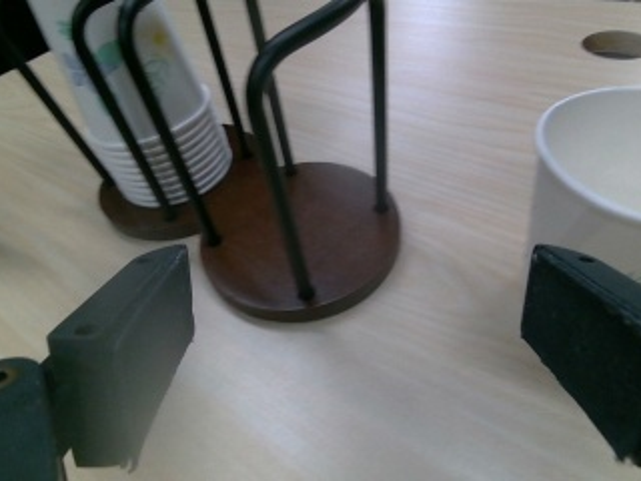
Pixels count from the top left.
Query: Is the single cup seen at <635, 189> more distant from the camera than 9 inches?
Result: No.
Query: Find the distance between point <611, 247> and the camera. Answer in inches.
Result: 5.1 inches.
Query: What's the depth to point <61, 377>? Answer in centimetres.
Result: 6.3 centimetres.
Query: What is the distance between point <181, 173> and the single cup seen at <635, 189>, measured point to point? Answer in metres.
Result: 0.195 metres.
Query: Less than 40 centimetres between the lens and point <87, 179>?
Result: Yes.
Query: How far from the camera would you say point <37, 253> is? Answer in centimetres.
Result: 26.3 centimetres.
